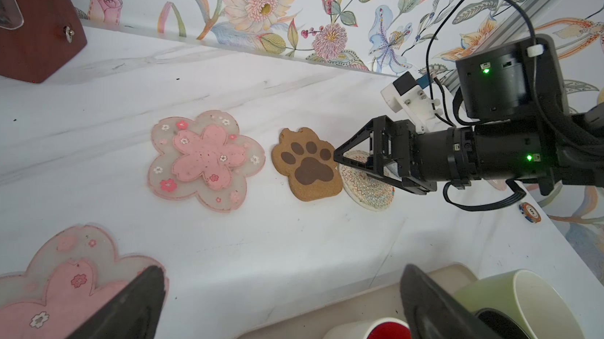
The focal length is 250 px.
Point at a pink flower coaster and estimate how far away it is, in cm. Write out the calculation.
Location: (207, 160)
Edge pixels: (154, 145), (259, 170)
Size in the image = √((259 - 154)² + (170 - 145)²) = 108 px
Real size ≈ 14.1 cm
Distance from the camera = focal length × real size / size in the image = 250 × 14.1 / 108 = 32.6 cm
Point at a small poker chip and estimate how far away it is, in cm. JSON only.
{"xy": [529, 211], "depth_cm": 50.7}
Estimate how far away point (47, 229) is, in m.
0.232
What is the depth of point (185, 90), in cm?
38.8
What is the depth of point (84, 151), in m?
0.283
